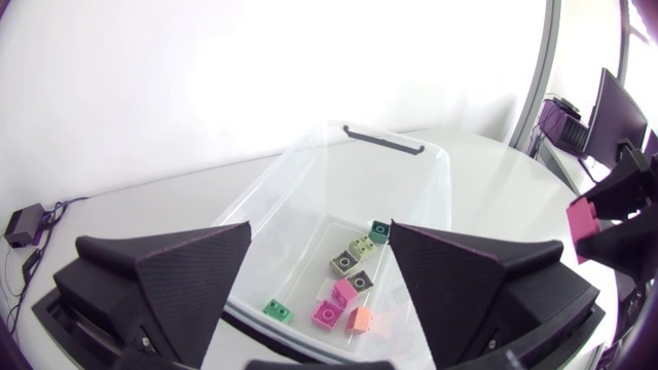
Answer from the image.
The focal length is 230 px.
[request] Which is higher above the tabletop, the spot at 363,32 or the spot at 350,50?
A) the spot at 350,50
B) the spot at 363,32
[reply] B)
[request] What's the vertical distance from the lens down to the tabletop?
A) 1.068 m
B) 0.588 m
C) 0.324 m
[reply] C)
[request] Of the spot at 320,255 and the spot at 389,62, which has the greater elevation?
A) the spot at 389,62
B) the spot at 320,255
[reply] A)
